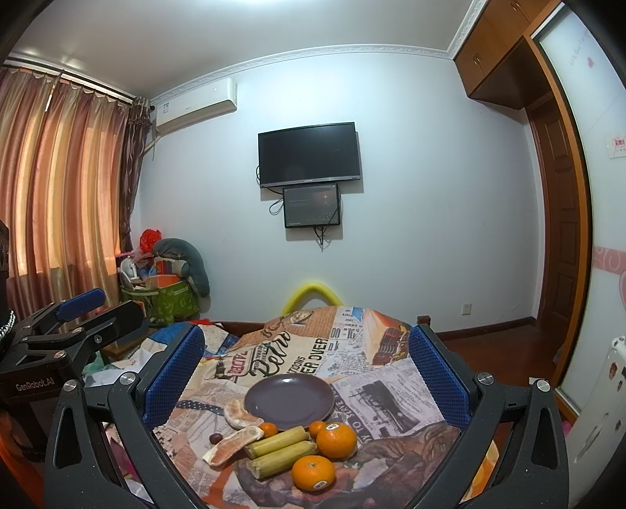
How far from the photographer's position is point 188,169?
184.3cm

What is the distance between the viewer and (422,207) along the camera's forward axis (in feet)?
5.216

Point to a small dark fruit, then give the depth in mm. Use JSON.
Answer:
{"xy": [215, 439], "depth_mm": 325}

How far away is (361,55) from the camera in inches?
57.65

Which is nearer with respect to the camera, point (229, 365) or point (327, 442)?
point (327, 442)

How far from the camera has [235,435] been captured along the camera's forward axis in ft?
1.067

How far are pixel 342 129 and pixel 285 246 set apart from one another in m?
0.962

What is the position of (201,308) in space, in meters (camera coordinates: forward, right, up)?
(1.973, -0.920, -0.425)

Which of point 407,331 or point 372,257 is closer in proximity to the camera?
point 407,331

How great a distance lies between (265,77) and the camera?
161.9 cm

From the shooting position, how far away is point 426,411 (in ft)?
1.280

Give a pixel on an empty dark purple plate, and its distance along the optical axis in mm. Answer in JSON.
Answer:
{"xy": [288, 399], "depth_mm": 472}

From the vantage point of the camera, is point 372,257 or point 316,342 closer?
point 316,342

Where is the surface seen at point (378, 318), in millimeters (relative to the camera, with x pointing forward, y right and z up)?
(902, 284, -230)

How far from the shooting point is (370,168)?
1612 mm

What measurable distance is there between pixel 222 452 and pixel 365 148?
182.0 cm

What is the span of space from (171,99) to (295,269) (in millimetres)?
2127

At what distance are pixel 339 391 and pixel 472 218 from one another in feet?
5.597

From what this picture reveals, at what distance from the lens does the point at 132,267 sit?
1681mm
